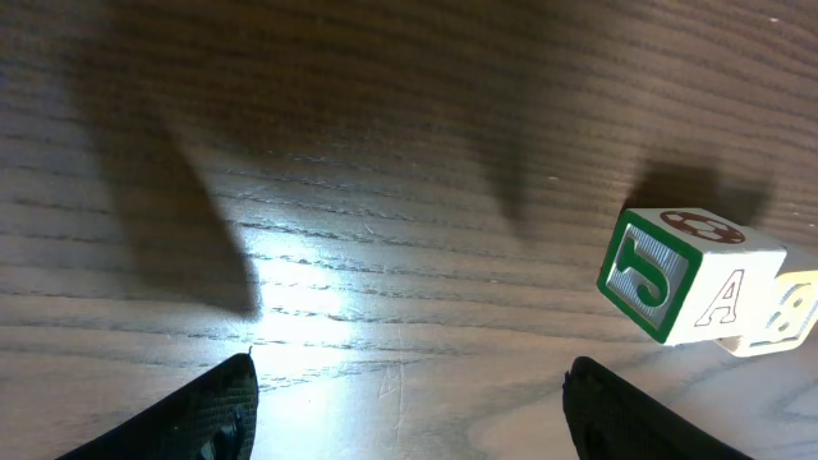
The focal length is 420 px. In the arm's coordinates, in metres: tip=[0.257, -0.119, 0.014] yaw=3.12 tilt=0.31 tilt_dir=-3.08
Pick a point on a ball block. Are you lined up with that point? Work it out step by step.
Ball block: at (692, 266)
Spot straight below the gripper: (381, 312)
Gap right in the image ≈ 0.060 m
Gap up in the image ≈ 0.026 m
Image right, in the arm's axes = (cos(yaw), sin(yaw)) = (cos(3.12), sin(3.12)) = (-1.000, 0.022)
Image up, in the arm's axes = (-sin(yaw), cos(yaw)) = (-0.022, -1.000)
Move = gap right · image right + gap up · image up = 0.060 · (-1.000, 0.022) + 0.026 · (-0.022, -1.000) = (-0.061, -0.025) m
Goal = tip + move = (0.257, -0.119) + (-0.061, -0.025) = (0.196, -0.144) m
Length of the move = √((-0.061)² + (-0.025)²) = 0.066 m
Lined up (within 0.02 m)? 0.066 ≥ 0.02, so no
